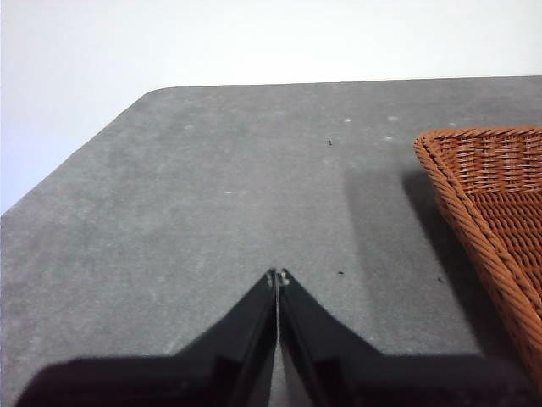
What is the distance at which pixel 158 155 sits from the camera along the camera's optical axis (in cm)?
49.9

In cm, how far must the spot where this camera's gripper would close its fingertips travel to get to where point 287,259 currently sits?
18.6

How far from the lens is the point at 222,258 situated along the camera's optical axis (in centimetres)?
32.3

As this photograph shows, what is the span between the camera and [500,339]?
0.24m

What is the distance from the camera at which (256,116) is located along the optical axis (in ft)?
1.97

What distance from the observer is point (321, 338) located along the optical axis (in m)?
0.09

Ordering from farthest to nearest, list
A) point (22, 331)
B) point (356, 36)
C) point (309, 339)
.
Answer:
point (356, 36) > point (22, 331) > point (309, 339)

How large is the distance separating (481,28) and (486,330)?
2.011 feet

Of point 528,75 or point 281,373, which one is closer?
point 281,373

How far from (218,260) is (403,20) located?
0.57m

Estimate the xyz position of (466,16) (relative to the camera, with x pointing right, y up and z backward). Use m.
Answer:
(0.324, 0.322, -0.663)

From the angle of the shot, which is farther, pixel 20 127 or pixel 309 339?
pixel 20 127

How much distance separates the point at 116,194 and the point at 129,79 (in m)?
0.41

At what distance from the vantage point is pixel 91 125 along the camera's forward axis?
0.79 m

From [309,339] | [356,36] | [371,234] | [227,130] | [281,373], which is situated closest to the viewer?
[309,339]

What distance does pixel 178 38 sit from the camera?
2.306 ft

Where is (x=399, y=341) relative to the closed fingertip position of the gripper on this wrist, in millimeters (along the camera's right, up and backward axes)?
(78, -61, -114)

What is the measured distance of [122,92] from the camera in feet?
2.49

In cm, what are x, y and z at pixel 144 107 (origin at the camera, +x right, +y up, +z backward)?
(-23.2, 16.9, -67.4)

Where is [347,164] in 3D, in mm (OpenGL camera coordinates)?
(82, 46, -450)

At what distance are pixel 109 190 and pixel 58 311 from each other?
0.573ft

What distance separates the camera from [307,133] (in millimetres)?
534

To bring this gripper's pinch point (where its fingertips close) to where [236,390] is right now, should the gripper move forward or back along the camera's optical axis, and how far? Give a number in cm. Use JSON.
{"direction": "back", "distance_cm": 6.4}

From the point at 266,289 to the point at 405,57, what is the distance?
699mm

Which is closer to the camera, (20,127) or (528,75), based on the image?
(528,75)

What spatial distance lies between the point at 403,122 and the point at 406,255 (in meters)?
0.29

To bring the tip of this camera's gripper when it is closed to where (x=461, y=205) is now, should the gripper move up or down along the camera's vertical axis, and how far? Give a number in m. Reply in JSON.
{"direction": "up", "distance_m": 0.026}
